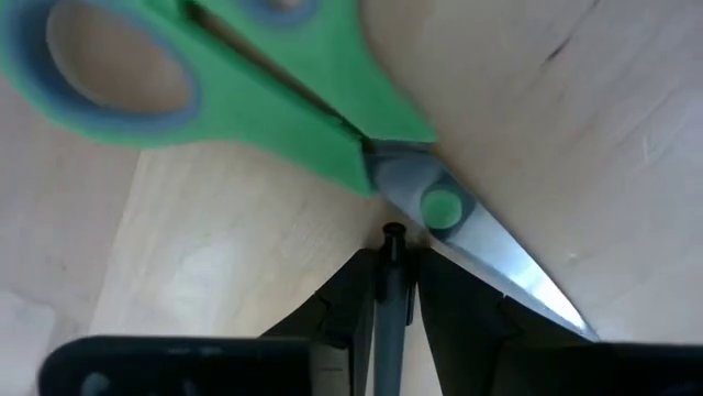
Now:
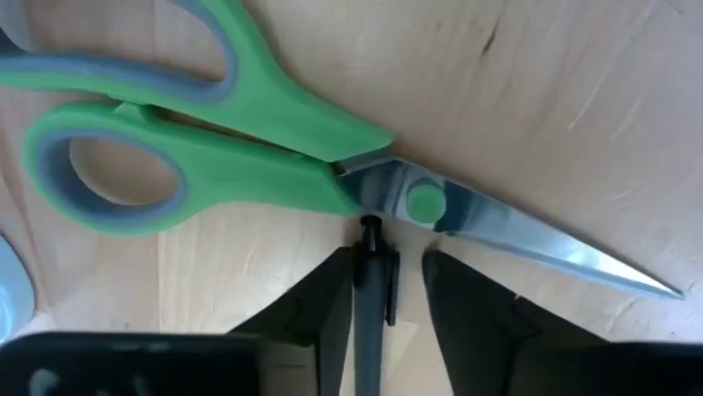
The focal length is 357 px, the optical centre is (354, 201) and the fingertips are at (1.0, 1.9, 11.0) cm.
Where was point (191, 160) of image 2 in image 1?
[216, 79]
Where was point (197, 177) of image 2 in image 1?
[214, 101]
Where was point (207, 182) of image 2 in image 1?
[223, 110]
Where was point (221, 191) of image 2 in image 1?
[236, 127]
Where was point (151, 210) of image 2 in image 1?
[141, 120]
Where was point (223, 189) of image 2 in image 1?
[239, 126]
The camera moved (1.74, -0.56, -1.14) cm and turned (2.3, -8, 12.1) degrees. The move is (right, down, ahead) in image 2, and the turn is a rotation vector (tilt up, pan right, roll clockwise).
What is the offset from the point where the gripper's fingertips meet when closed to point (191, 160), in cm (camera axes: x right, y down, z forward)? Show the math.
Same point in image 1: (216, 79)
Lens distortion: small
Without the rotation = (216, 79) rotated by (-2.3, 8, -12.1) degrees = (252, 125)
Disparity in x = 252 − 191 = 61 px
Pixels from centre = 252 − 354 = -102 px
Depth = (focal length × move right − pixels from centre × move ahead) / disparity = (357 × 1.74 − (-102) × (-1.14)) / 61 = (621.18 − 116.28) / 61 = 504.9 / 61 = 8.3 cm
Right of the camera = (x − centre x) × depth / focal length = (191 − 354) × 8.3 / 357 = -3.8 cm
Down from the camera = (y − centre y) × depth / focal length = (160 − 201) × 8.3 / 357 = -1.0 cm
From the fingertips = (right, down, depth) − fingertips = (-3.8, -1.0, 8.3) − (1.0, 1.9, 11.0) = (-4.8, -2.9, -2.7) cm
Between the fingers? no
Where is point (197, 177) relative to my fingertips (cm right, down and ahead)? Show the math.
Same point in image 1: (214, 101)
Lens distortion: small
Without the rotation = (214, 101) rotated by (-2.3, 8, -12.1) degrees = (254, 145)
Disparity in x = 254 − 197 = 57 px
Pixels from centre = 254 − 354 = -100 px
Depth = (focal length × move right − pixels from centre × move ahead) / disparity = (357 × 1.74 − (-100) × (-1.14)) / 57 = (621.18 − 114) / 57 = 507.18 / 57 = 8.9 cm
Right of the camera = (x − centre x) × depth / focal length = (197 − 354) × 8.9 / 357 = -3.9 cm
Down from the camera = (y − centre y) × depth / focal length = (177 − 201) × 8.9 / 357 = -0.6 cm
From the fingertips = (right, down, depth) − fingertips = (-3.9, -0.6, 8.9) − (1.0, 1.9, 11.0) = (-4.9, -2.5, -2.1) cm
Between the fingers? no
